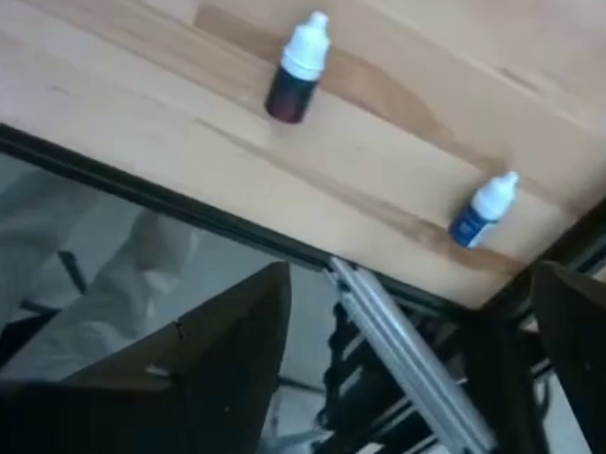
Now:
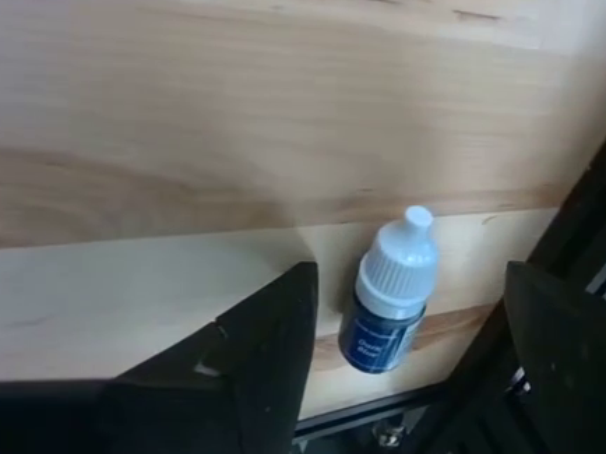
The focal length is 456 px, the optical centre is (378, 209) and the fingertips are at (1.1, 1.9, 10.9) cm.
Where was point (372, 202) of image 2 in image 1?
[495, 165]
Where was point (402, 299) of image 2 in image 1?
[494, 208]
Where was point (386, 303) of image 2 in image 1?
[484, 207]
